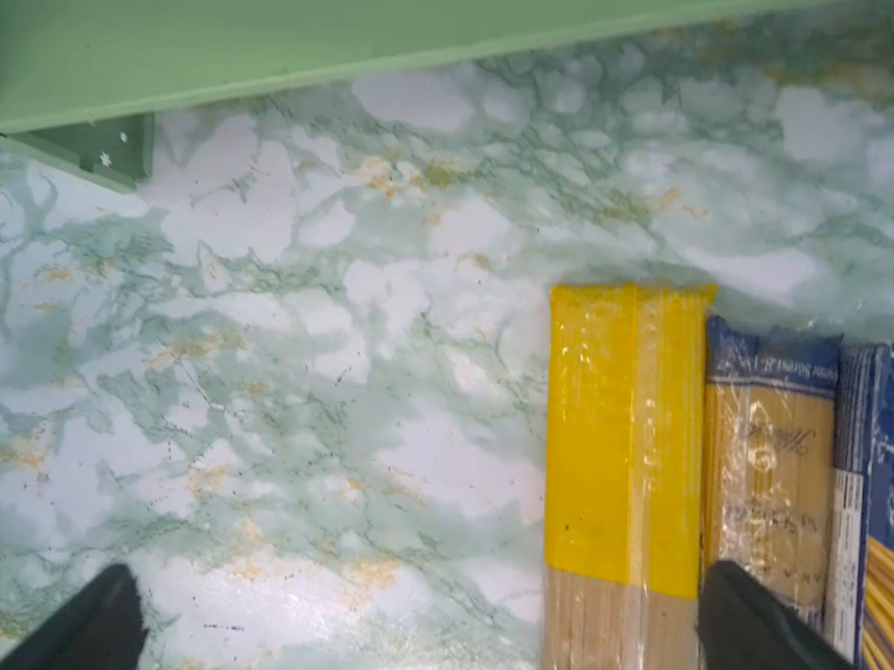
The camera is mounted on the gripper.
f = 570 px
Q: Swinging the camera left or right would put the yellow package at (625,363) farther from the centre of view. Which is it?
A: left
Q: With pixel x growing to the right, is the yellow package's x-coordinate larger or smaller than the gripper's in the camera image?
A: larger
